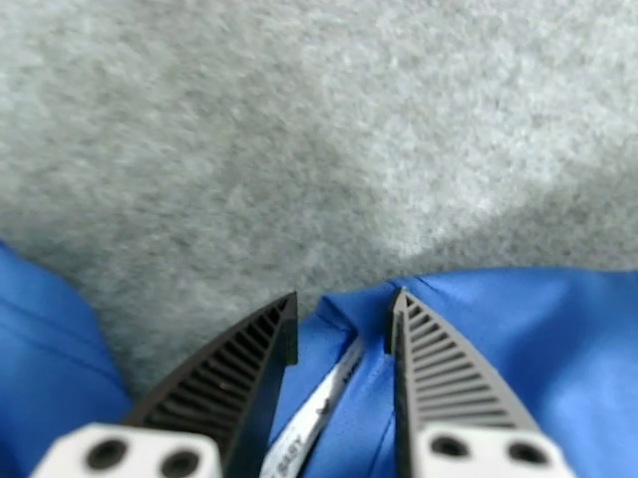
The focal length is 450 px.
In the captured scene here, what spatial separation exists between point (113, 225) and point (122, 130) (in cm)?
2.6

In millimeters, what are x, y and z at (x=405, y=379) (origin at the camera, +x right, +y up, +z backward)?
(19, -29, -92)

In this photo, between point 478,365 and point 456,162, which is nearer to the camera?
point 478,365

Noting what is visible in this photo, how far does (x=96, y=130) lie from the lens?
0.124 meters

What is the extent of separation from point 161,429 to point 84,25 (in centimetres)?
10.7

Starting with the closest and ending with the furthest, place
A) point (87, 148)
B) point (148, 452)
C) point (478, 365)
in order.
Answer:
point (148, 452) → point (478, 365) → point (87, 148)

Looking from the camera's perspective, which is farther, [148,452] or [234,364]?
[234,364]

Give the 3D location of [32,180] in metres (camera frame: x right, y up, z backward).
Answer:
(-0.076, 0.015, -0.124)

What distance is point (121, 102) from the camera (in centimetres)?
12.4

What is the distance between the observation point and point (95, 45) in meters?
0.124

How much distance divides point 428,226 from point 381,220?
14 mm

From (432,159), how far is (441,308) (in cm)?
4.2

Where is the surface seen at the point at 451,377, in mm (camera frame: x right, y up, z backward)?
(28, -29, -91)

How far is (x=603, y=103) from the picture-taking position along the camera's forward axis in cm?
13.4

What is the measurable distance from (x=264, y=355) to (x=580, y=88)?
0.388 feet

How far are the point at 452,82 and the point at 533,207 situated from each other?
4.4 cm

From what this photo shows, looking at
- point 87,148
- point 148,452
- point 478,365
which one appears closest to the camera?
point 148,452

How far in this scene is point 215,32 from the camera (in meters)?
0.126

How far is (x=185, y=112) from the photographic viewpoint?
125 mm

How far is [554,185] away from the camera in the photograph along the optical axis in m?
0.134

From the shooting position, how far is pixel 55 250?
12.6cm

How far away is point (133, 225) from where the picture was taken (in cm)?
12.7

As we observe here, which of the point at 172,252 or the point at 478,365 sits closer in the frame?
the point at 478,365
